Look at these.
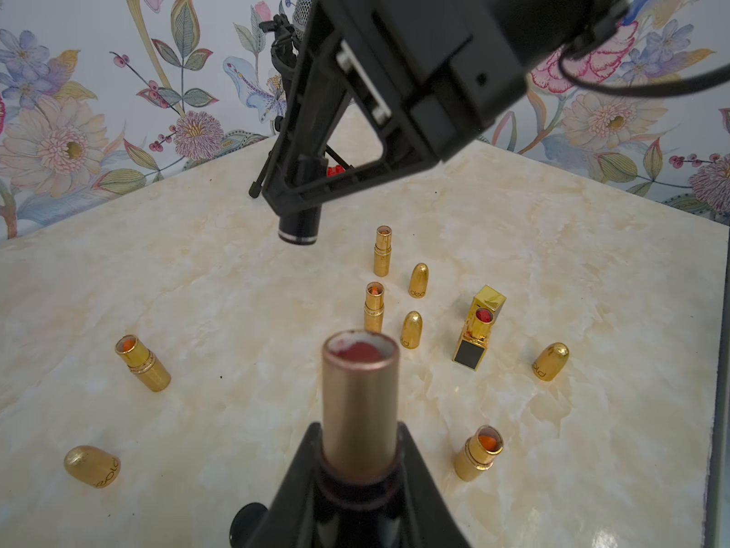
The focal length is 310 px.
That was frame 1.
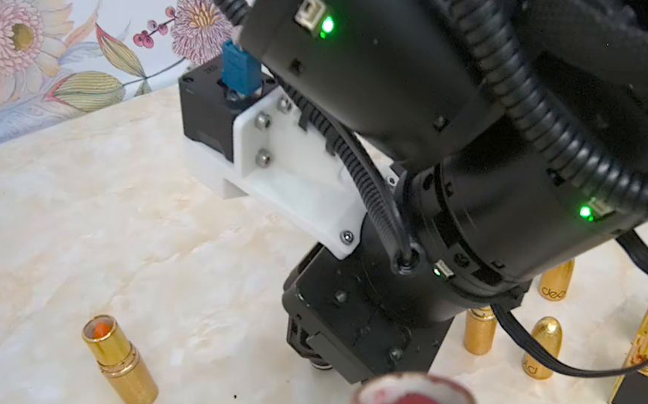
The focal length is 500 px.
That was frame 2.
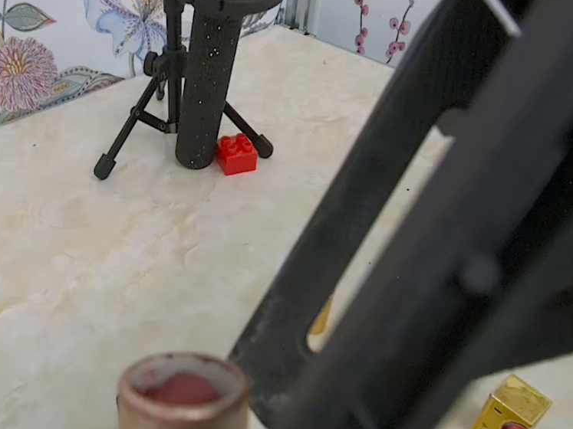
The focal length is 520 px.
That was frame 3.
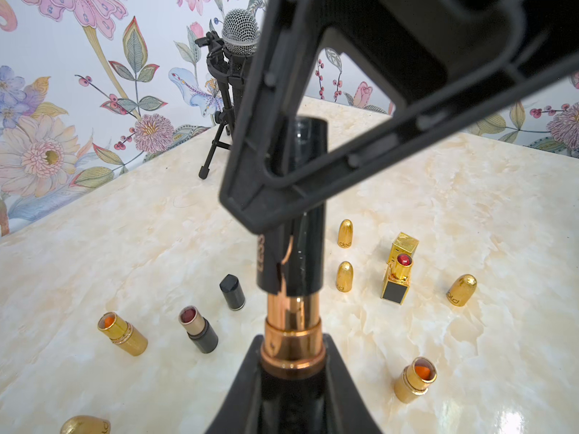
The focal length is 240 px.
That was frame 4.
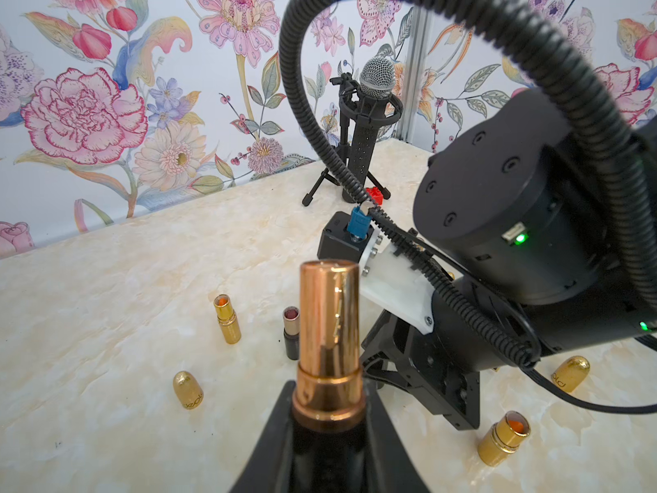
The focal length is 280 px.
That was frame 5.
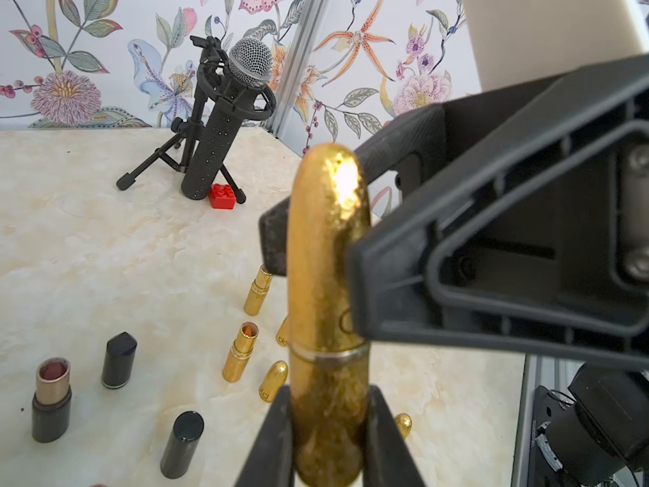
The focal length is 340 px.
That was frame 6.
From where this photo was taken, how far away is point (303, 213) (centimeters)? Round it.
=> 7 centimeters.
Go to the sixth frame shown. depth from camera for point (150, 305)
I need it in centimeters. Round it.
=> 36 centimeters.
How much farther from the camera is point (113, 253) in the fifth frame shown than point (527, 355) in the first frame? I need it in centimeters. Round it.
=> 12 centimeters.
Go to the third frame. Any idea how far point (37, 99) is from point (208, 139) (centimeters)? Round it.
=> 26 centimeters.
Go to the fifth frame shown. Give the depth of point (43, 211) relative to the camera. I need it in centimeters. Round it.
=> 45 centimeters.
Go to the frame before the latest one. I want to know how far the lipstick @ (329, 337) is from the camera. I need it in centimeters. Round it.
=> 7 centimeters.
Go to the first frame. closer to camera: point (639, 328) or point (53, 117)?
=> Point (639, 328).
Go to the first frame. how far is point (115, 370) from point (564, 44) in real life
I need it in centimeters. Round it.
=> 38 centimeters.
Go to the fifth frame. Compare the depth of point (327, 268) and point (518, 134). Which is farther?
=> Point (518, 134).
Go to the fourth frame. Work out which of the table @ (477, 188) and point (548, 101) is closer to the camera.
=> The table @ (477, 188).
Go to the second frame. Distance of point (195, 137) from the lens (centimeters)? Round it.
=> 22 centimeters.
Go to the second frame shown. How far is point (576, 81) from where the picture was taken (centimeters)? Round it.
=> 11 centimeters.
